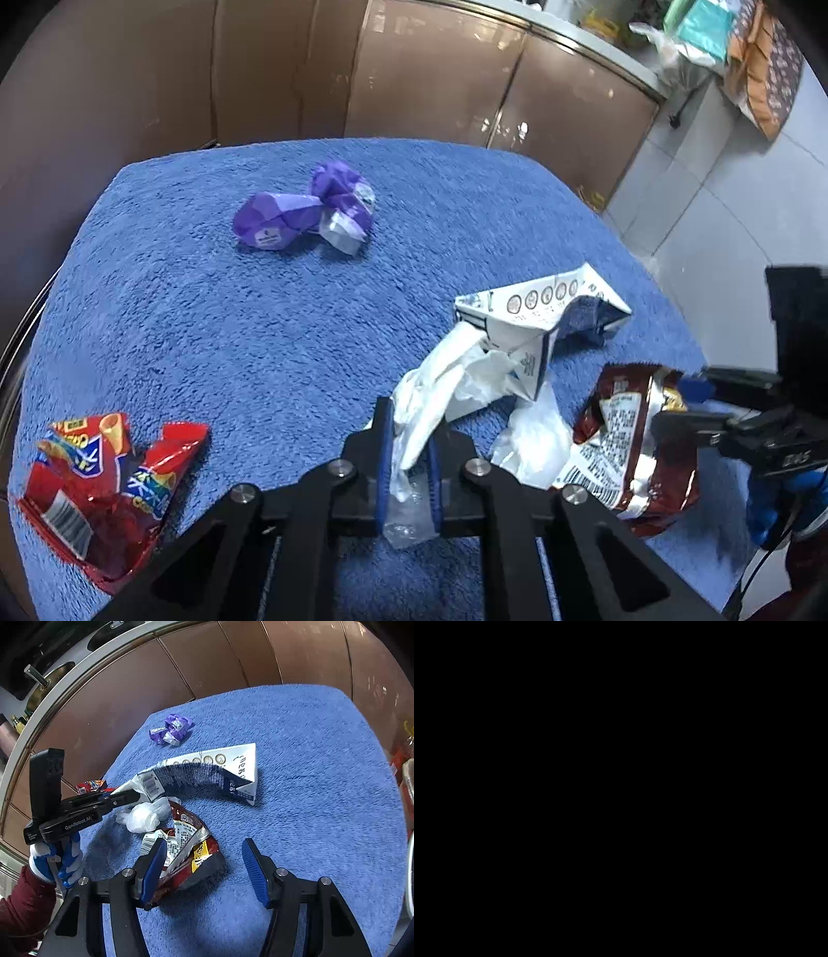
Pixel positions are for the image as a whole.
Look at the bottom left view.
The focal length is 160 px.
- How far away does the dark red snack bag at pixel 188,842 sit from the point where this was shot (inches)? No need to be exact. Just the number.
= 5
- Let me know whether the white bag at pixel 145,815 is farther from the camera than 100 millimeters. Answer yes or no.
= Yes
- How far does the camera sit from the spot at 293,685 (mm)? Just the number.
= 244
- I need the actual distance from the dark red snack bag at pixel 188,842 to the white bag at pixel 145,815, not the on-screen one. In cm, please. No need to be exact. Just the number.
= 8
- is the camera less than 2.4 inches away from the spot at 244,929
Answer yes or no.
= No
